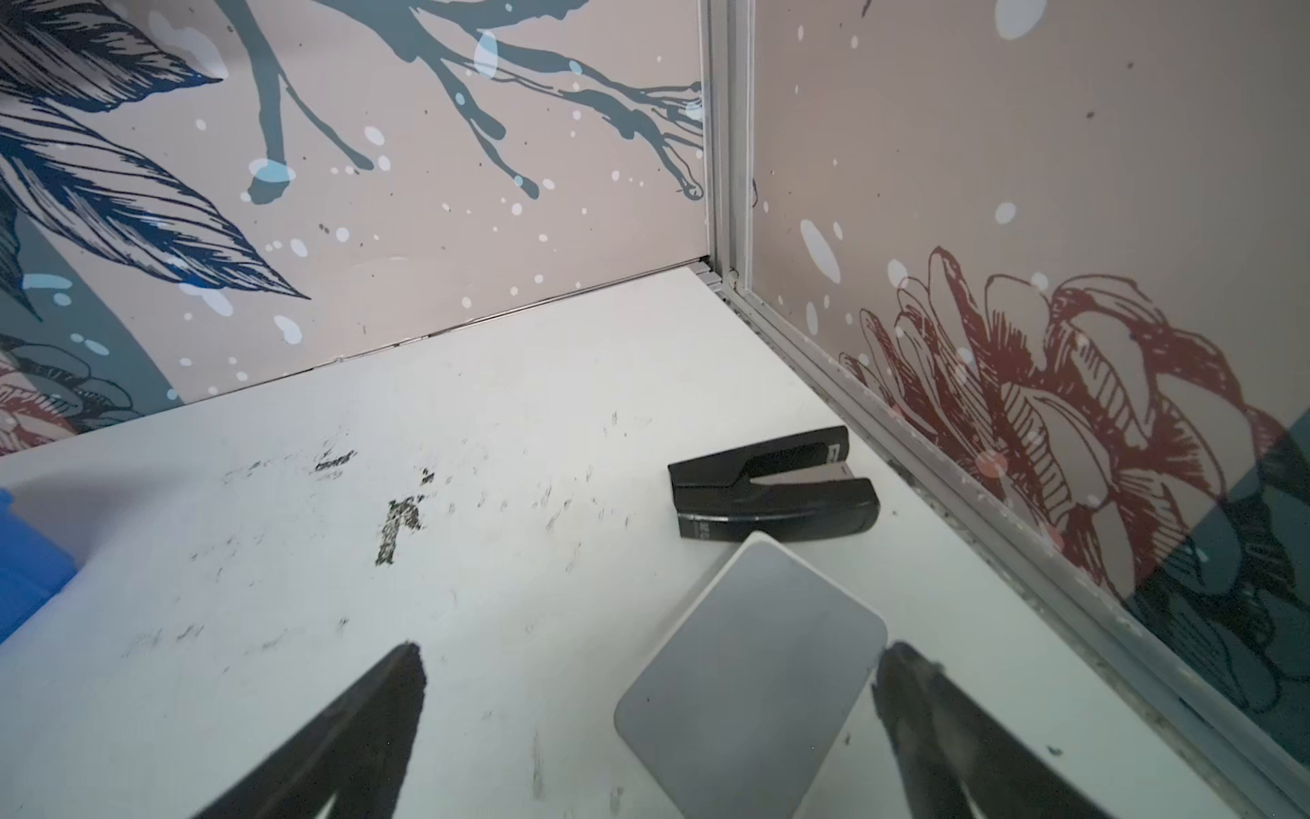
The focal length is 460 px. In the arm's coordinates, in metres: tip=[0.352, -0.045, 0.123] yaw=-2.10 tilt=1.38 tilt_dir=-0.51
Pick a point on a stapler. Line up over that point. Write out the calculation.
Stapler: at (773, 496)
Going straight down, the gripper lands at: (676, 805)
Offset right in the picture ≈ 0.053 m
Offset up in the picture ≈ 0.112 m
Picture right, in the arm's axes = (cos(yaw), sin(yaw)) = (cos(-2.10), sin(-2.10)) = (-0.505, -0.863)
Picture up, in the arm's axes = (-sin(yaw), cos(yaw)) = (0.863, -0.505)
Move = offset right * picture right + offset up * picture up = 0.053 * (-0.505, -0.863) + 0.112 * (0.863, -0.505) = (0.070, -0.102) m
Target = tip + move = (0.352, -0.045) + (0.070, -0.102) = (0.422, -0.147) m
Distance to move = sqrt(0.070^2 + (-0.102)^2) = 0.124 m
Lined up before moving (within 0.02 m)? 0.124 >= 0.02, so no
